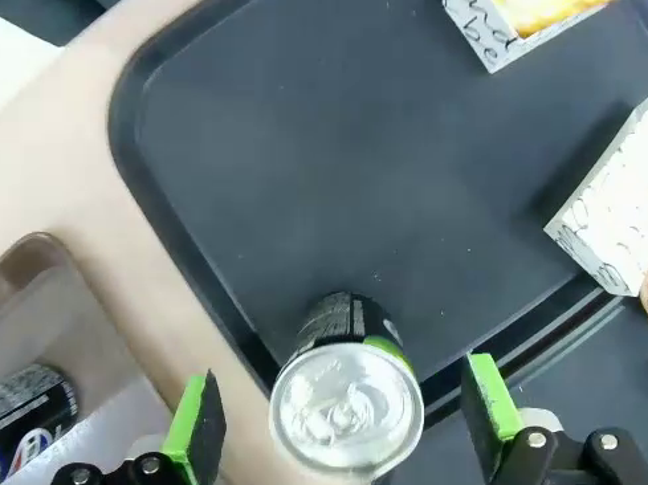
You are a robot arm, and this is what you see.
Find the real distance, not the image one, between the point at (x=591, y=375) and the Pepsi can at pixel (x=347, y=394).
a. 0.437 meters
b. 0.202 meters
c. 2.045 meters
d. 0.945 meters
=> b. 0.202 meters
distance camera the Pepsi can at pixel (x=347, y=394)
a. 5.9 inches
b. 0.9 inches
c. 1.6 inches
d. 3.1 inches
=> a. 5.9 inches
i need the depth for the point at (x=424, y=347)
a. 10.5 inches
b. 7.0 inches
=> a. 10.5 inches
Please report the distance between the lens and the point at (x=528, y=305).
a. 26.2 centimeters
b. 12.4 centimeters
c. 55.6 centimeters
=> a. 26.2 centimeters
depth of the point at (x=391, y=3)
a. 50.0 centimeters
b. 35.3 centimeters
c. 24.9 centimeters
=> c. 24.9 centimeters
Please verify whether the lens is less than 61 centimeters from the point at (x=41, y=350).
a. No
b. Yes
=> b. Yes
